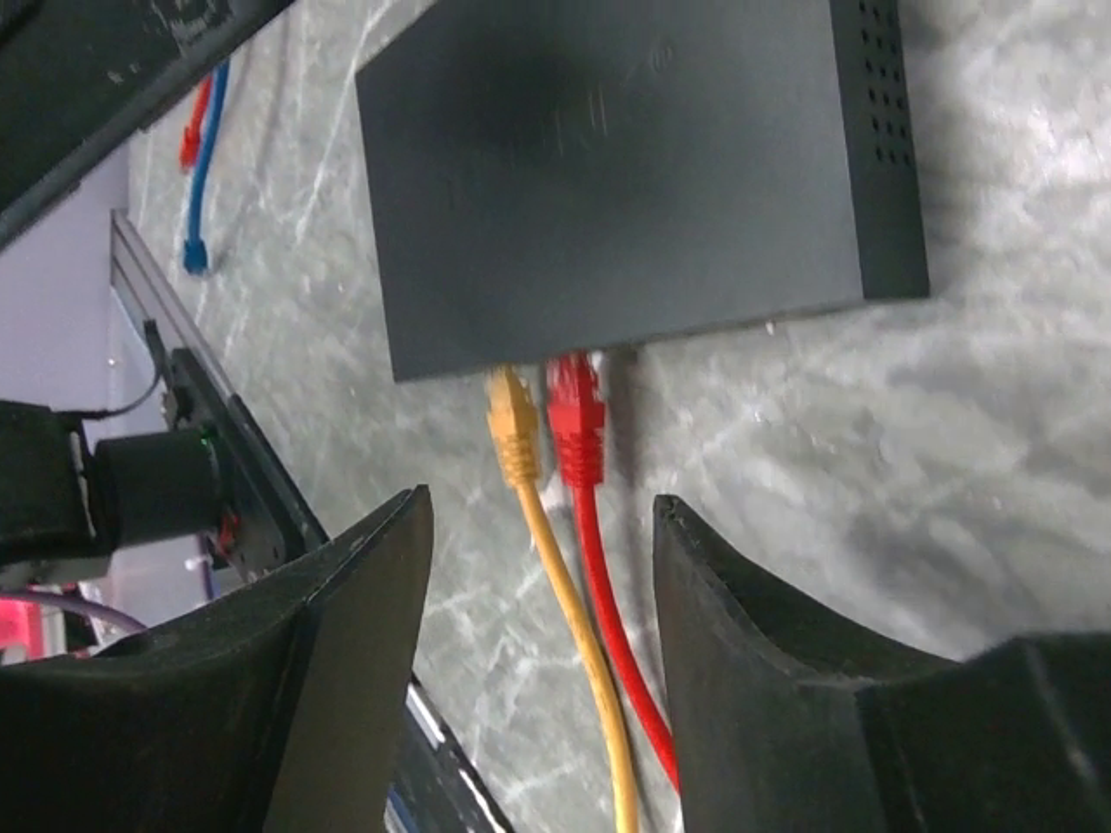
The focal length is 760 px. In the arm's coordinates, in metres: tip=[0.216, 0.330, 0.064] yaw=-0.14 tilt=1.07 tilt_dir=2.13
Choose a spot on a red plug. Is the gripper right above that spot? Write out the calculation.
Red plug: at (577, 406)
Where the gripper would land: (706, 472)
Gap right in the image ≈ -0.027 m
Gap up in the image ≈ 0.015 m
Image right, in the arm's axes = (cos(yaw), sin(yaw)) = (cos(-0.14), sin(-0.14)) = (0.990, -0.140)
Image up, in the arm's axes = (-sin(yaw), cos(yaw)) = (0.140, 0.990)
Move = gap right × image right + gap up × image up = -0.027 × (0.990, -0.140) + 0.015 × (0.140, 0.990) = (-0.025, 0.019) m
Target = tip + move = (0.216, 0.330) + (-0.025, 0.019) = (0.191, 0.349) m
Distance to move = √((-0.025)² + 0.019²) = 0.031 m
Lined up (within 0.02 m)? 0.031 ≥ 0.02, so no
